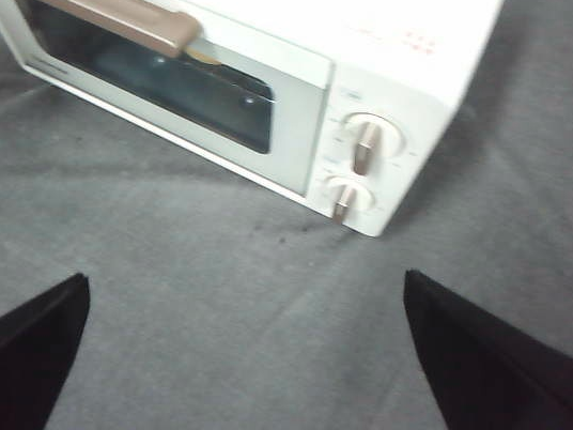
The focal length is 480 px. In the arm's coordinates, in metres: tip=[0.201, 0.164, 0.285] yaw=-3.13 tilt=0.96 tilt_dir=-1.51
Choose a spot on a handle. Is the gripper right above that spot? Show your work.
Handle: pixel (166, 31)
Spot straight below the gripper: (268, 418)
Gap right in the picture: about -0.051 m
Gap up in the picture: about 0.171 m
Picture right, in the arm's axes = (cos(yaw), sin(yaw)) = (cos(-3.13), sin(-3.13)) = (-1.000, -0.012)
Picture up, in the arm's axes = (-sin(yaw), cos(yaw)) = (0.012, -1.000)
Move = gap right * picture right + gap up * picture up = -0.051 * (-1.000, -0.012) + 0.171 * (0.012, -1.000) = (0.053, -0.170) m
Target = tip + move = (0.201, 0.164) + (0.053, -0.170) = (0.254, -0.006) m
Distance to move = sqrt(0.053^2 + (-0.170)^2) = 0.178 m
Lined up (within 0.02 m)? 0.178 >= 0.02, so no
